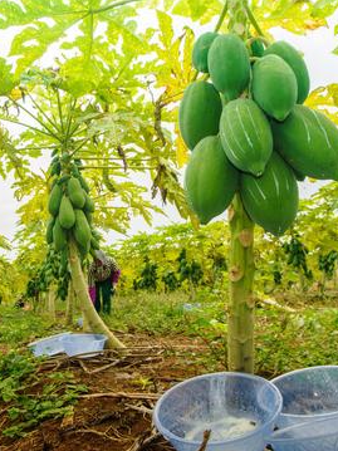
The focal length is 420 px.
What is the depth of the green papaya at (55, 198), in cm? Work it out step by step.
Edge pixels: (60, 184), (51, 215)
Real size ≈ 27.6 cm
Size in pixels = √((60 - 51)² + (215 - 184)²) = 32 px
Distance = focal length · real size / size in pixels = 420 · 27.6 / 32 = 362.2 cm
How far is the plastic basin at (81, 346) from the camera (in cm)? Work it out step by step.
Edge pixels: (62, 345), (106, 342)
Real size ≈ 32.8 cm
Size in pixels = √((106 - 62)² + (345 - 342)²) = 44 px
Distance = focal length · real size / size in pixels = 420 · 32.8 / 44 = 313.1 cm
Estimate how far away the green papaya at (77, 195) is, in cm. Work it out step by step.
Edge pixels: (68, 178), (83, 207)
Real size ≈ 27.3 cm
Size in pixels = √((83 - 68)² + (207 - 178)²) = 33 px
Distance = focal length · real size / size in pixels = 420 · 27.3 / 33 = 347.5 cm
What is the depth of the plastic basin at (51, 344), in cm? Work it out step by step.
Edge pixels: (28, 346), (67, 338)
Real size ≈ 30.5 cm
Size in pixels = √((67 - 28)² + (346 - 338)²) = 40 px
Distance = focal length · real size / size in pixels = 420 · 30.5 / 40 = 320.2 cm
